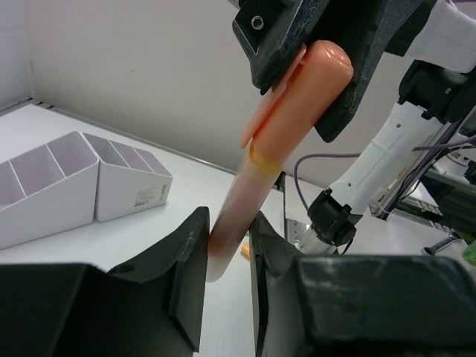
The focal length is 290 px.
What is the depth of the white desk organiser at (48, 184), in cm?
45.9
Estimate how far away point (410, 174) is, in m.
0.753
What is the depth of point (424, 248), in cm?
77.3
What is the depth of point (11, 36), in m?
0.681
